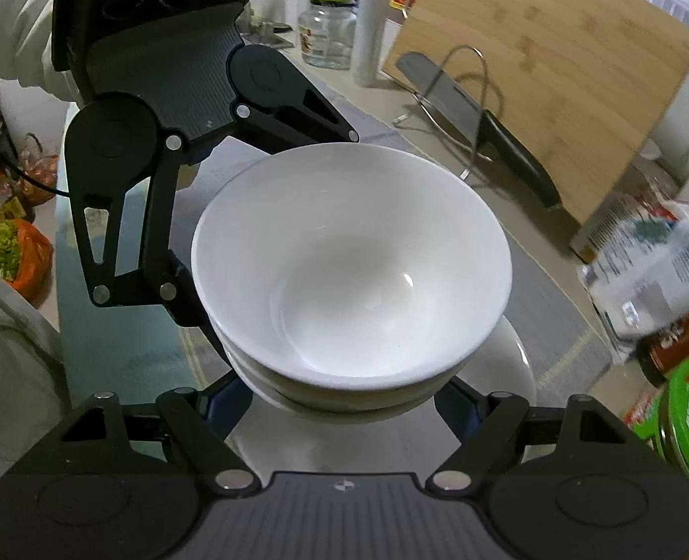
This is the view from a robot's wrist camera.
Which is further into the scene, the spot at <623, 296> or the spot at <109, 239>?
the spot at <623, 296>
Which is further into the scene, the spot at <157, 285> or the spot at <591, 350>?
the spot at <591, 350>
Is the spot at <455, 284> less than 8 centimetres away from where the picture was taken? (yes/no)
no
In three-dimensional space, how far apart are the spot at <109, 239> and the spot at <117, 114>? Roughly is fine.
approximately 5 centimetres
What's the camera's distance to the spot at <117, 114>? Roughly is fine.
approximately 12 centimetres
